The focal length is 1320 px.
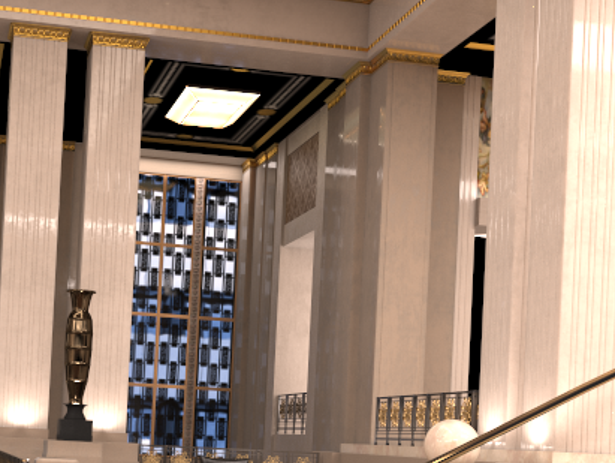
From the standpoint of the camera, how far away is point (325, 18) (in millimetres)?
18515

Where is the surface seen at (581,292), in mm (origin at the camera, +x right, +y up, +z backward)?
(2447, -563, -12030)

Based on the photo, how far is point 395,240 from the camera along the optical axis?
17.8m

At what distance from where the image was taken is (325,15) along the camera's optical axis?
1851 centimetres

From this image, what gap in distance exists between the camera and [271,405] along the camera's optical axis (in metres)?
22.7

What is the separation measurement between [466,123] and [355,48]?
6.32 ft

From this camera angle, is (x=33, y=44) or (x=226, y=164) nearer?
(x=33, y=44)

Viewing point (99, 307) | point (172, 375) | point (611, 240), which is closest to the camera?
point (611, 240)

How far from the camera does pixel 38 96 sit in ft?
57.3

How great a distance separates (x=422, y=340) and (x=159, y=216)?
8.84 meters

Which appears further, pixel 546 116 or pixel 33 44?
pixel 33 44

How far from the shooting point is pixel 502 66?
13830 mm

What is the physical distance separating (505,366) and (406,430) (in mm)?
3286

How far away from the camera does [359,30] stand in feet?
61.1

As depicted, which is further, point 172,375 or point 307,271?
point 172,375

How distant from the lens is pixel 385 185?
17.8m

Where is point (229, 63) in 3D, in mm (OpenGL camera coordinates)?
(-1110, 2332, -19013)

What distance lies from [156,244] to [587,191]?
1396cm

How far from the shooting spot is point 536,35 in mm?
13430

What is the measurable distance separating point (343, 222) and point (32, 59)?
483 centimetres

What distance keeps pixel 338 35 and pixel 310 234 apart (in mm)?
4120

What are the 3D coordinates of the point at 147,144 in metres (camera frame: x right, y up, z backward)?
(-2.94, 1.57, -24.43)

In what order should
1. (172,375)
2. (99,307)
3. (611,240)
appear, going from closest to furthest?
(611,240) < (99,307) < (172,375)
